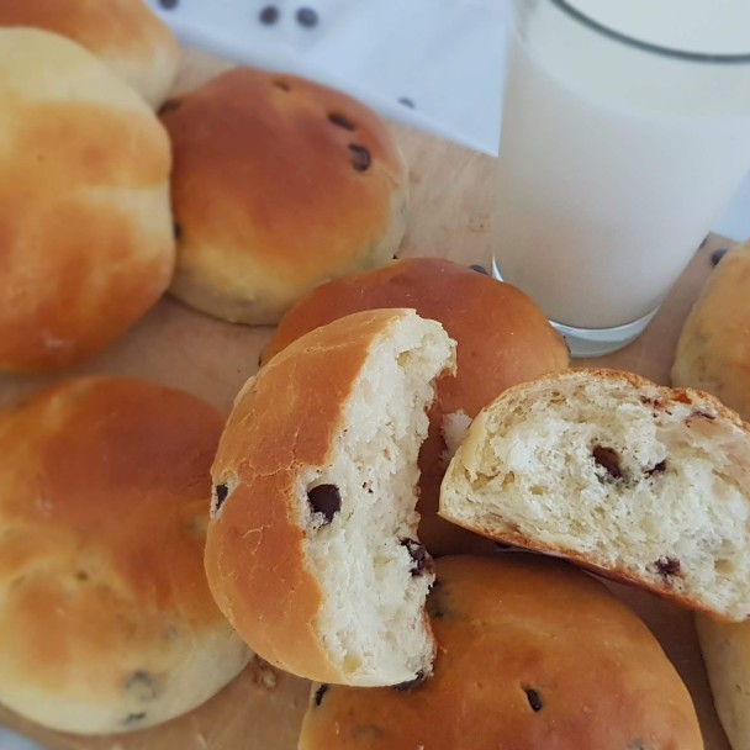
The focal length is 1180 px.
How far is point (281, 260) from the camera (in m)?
0.373
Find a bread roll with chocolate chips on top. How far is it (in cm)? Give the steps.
Pixel: (331, 502)
Endpoints: (312, 676), (349, 316)
Span in pixels = sqrt((349 - 312)^2 + (676 - 316)^2) = 362 px
True span: about 8.0 cm
Distance = focal length * true span / span in pixels = 1180 * 8.0 / 362 = 26.1 cm
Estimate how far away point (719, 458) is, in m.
0.276
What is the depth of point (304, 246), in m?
0.373
